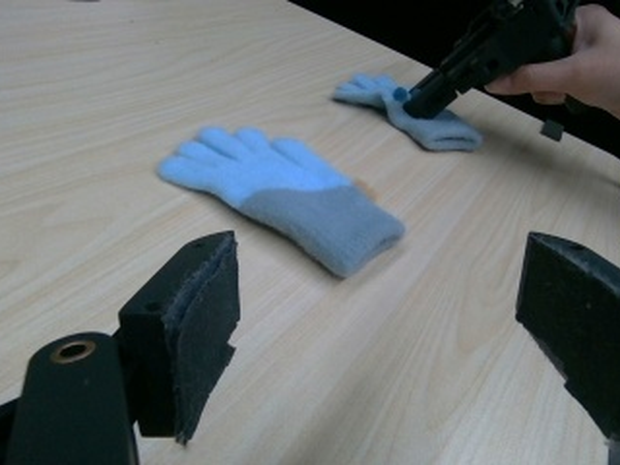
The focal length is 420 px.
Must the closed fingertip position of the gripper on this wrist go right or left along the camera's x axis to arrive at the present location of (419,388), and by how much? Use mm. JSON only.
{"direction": "right", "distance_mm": 27}

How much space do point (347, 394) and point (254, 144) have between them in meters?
0.17

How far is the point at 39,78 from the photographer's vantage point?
0.28 metres

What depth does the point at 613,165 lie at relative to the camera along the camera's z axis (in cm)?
38.7

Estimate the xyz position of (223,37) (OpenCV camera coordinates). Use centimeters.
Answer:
(-8.2, -18.6, 40.9)

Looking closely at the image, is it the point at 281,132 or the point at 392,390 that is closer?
the point at 392,390

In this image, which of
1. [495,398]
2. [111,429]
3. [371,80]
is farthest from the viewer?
[371,80]

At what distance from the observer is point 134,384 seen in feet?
0.23

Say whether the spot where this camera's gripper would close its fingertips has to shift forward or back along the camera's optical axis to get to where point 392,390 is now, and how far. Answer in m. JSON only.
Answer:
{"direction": "forward", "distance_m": 0.055}

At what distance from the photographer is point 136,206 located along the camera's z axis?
0.22 metres

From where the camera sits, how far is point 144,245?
0.650ft

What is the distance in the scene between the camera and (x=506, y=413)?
0.17 m

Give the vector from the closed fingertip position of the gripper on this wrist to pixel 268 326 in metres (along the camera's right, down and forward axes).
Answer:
(-0.036, 0.032, 0.066)

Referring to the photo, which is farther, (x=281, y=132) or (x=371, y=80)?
(x=371, y=80)

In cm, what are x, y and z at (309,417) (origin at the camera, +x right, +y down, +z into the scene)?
(0.0, 6.8, 15.3)

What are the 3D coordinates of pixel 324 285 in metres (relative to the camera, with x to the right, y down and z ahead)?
(0.007, 0.026, 0.202)

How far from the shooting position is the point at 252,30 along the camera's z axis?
1.451 feet

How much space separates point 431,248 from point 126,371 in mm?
197

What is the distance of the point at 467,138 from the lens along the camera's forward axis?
336mm

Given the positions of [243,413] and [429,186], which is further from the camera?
[429,186]

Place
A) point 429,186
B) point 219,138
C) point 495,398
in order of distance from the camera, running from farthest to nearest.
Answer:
1. point 429,186
2. point 219,138
3. point 495,398

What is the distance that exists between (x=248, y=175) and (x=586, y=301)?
188 millimetres

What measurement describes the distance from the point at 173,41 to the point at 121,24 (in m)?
0.05

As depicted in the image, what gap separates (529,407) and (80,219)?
21.7 centimetres

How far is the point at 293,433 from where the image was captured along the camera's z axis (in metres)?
0.15

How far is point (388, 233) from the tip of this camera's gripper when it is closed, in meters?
0.11
